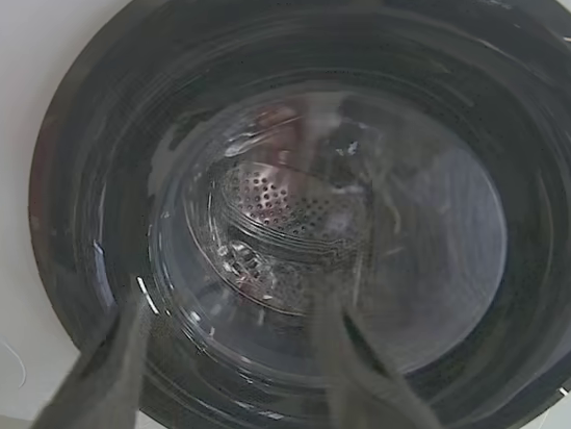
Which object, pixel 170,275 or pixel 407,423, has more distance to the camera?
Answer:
Pixel 170,275.
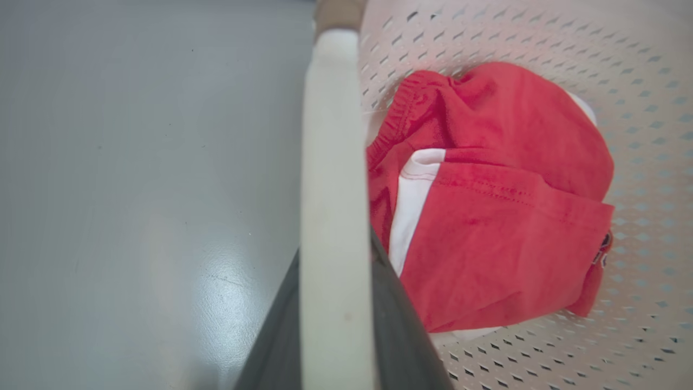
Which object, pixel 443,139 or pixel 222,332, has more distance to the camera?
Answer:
Pixel 222,332.
